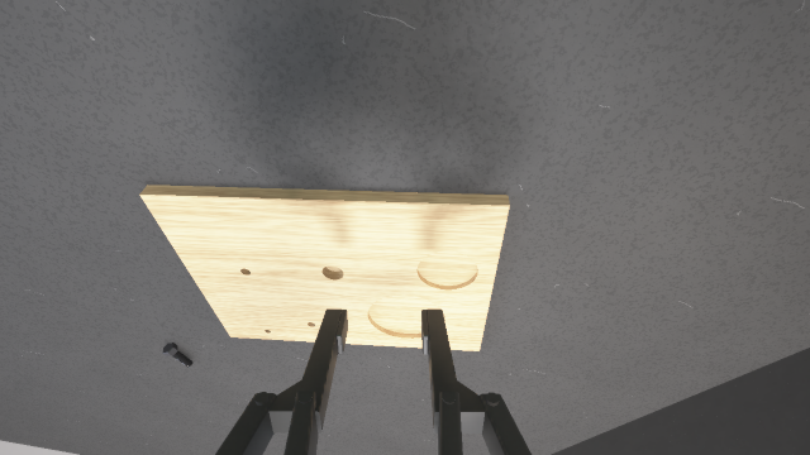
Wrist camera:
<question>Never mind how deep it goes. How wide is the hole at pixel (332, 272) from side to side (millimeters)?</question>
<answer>around 13 mm</answer>
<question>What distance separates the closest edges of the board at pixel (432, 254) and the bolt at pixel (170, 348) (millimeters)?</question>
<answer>around 64 mm</answer>
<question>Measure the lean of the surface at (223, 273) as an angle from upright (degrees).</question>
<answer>around 90°</answer>
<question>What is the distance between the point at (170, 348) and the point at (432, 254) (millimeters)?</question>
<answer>around 243 mm</answer>
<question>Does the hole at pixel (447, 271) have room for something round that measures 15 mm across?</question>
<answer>yes</answer>
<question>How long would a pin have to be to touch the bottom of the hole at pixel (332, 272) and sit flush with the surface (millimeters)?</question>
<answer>around 6 mm</answer>
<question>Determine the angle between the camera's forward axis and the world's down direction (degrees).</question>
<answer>around 45°</answer>
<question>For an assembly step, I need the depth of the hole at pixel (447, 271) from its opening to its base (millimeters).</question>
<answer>around 3 mm</answer>
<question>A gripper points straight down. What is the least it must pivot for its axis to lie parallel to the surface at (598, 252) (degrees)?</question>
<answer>around 90°</answer>
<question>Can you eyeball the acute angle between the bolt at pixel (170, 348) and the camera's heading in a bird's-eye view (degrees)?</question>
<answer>around 20°</answer>
